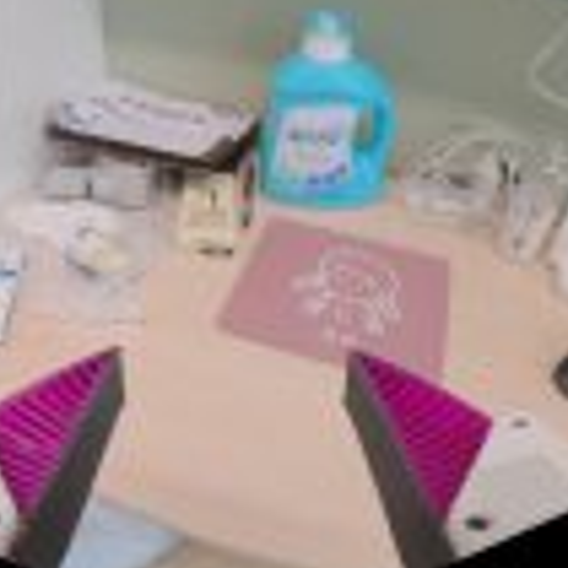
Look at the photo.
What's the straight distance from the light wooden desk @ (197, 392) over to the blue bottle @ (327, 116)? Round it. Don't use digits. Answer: Thirty-seven centimetres.
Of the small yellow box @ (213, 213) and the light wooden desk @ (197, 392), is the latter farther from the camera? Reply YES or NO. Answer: NO.
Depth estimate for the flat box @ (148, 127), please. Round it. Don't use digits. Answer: Sixty-five centimetres.
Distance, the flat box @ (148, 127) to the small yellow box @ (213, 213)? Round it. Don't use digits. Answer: Eighteen centimetres.
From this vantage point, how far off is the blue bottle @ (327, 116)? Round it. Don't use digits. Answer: Fifty-seven centimetres.
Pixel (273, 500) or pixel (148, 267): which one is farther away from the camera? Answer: Pixel (148, 267).
